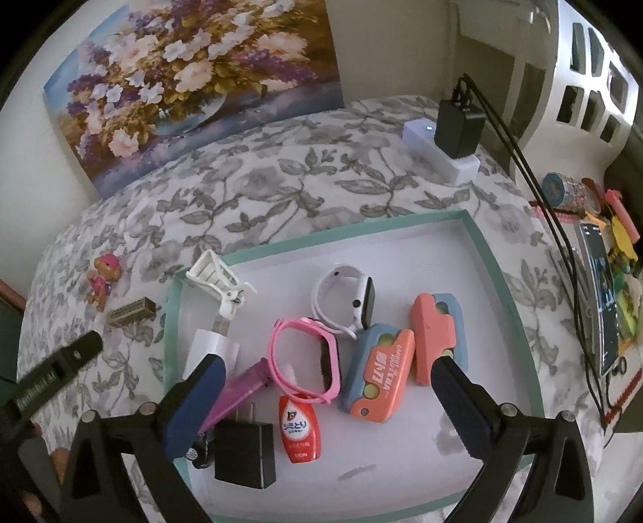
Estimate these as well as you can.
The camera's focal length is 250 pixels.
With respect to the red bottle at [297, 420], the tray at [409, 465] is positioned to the right in the frame.
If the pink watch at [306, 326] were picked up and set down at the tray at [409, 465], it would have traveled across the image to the right.
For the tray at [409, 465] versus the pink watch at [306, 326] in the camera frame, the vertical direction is down.
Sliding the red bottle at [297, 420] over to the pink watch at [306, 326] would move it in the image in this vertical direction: up.
